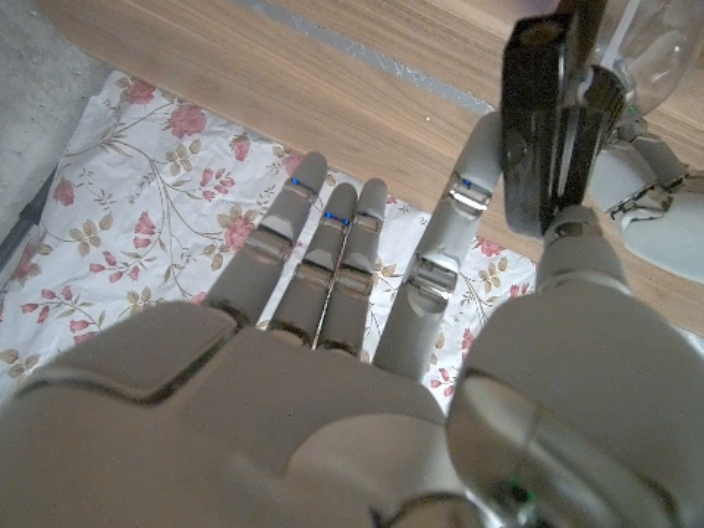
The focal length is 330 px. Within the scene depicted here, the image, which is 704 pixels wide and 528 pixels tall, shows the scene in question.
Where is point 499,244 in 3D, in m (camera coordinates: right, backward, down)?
(0.271, -0.586, -0.033)

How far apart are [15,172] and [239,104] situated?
1.270 ft

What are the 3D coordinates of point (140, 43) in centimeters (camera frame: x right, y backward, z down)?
(-29.7, -48.6, -28.7)

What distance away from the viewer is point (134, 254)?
0.554 meters

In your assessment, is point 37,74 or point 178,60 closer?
point 178,60

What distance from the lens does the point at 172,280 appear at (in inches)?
21.78

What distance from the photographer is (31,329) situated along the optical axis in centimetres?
52.4

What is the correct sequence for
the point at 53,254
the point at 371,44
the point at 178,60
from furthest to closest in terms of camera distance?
the point at 53,254 > the point at 178,60 > the point at 371,44

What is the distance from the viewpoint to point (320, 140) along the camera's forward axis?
20.51 inches

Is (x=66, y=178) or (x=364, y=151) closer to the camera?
(x=364, y=151)

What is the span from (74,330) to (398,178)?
1.818ft

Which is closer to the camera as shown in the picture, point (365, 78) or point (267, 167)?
point (365, 78)

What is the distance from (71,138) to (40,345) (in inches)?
12.46

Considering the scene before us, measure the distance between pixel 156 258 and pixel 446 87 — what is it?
49.9cm

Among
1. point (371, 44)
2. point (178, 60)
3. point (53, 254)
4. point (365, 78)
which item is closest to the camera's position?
point (371, 44)

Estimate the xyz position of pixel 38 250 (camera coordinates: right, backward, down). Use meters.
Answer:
(-0.493, -0.543, -0.019)

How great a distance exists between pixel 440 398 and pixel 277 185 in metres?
0.446

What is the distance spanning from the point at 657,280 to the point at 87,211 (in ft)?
2.984

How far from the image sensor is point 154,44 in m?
0.474

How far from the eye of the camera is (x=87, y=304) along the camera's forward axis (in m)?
0.537

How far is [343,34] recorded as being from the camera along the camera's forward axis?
32.9 cm

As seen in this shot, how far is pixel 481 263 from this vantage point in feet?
1.936

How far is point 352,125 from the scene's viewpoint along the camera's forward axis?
45.3 centimetres
